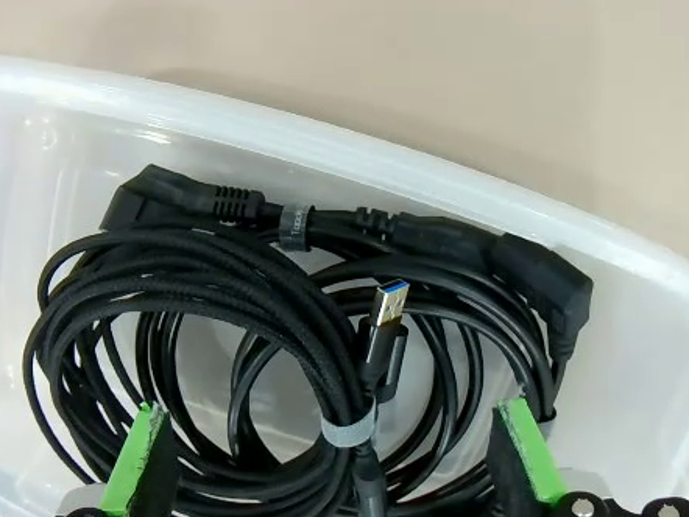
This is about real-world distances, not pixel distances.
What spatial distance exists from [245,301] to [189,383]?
0.116 m

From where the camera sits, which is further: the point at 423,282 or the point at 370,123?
the point at 370,123

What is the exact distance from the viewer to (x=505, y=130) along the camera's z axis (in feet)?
0.786

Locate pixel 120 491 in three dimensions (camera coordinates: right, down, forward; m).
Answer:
(-0.046, 0.047, 0.102)

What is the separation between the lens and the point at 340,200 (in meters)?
0.250

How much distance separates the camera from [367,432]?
0.207 m

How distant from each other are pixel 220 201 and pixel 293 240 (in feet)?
0.114

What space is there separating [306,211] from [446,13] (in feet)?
0.351

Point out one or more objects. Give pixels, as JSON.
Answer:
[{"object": "cables", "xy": [304, 369]}]

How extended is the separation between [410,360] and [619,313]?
10.7cm

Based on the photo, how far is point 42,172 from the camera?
259 mm

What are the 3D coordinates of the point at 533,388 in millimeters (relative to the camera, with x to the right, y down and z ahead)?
(81, 55, 227)

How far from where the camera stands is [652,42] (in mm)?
220

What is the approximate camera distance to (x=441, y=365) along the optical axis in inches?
9.29

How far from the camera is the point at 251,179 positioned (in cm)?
25.2

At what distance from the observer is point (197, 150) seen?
0.823 ft

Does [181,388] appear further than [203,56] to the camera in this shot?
Yes

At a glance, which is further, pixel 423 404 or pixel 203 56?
pixel 423 404
